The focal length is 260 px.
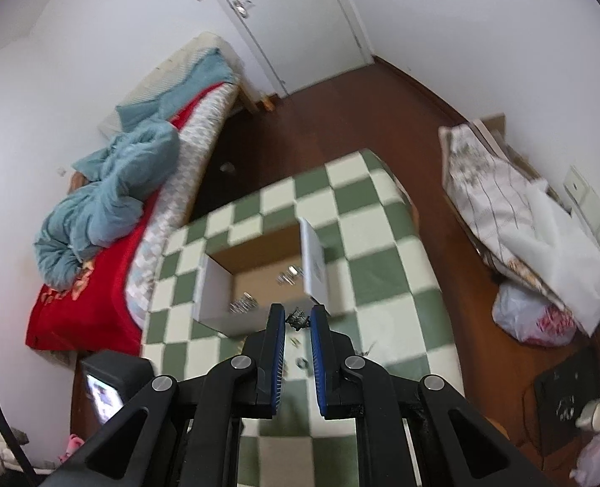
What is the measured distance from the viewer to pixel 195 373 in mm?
370

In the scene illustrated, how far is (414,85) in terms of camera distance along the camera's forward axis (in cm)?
135.4

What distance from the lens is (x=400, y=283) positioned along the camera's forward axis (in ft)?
1.04

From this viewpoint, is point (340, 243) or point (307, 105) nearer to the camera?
point (340, 243)

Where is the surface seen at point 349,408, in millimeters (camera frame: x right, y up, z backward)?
(15, -48, -63)

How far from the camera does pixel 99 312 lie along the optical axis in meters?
0.57

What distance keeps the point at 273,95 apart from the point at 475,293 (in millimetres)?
2239

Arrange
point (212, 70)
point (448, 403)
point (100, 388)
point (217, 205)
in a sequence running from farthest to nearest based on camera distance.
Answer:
point (212, 70)
point (217, 205)
point (100, 388)
point (448, 403)

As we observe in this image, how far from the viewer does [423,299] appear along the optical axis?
0.29 metres

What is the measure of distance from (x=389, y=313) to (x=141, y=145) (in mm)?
961

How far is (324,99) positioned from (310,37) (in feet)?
2.11

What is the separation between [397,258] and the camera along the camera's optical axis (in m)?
0.34

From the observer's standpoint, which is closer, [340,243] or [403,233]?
[403,233]

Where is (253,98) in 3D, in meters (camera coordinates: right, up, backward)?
(-0.427, 1.338, -2.090)

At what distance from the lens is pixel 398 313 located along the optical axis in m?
0.30

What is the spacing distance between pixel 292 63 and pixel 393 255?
7.248 ft

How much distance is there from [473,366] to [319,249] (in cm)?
56.8

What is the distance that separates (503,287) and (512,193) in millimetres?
261

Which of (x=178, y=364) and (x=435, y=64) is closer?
(x=178, y=364)

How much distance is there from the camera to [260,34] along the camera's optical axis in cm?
160.8

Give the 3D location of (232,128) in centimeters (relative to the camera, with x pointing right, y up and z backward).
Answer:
(-62.1, 106.0, -216.1)

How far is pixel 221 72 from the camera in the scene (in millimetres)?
1580

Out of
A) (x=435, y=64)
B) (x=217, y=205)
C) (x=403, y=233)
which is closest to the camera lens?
(x=403, y=233)
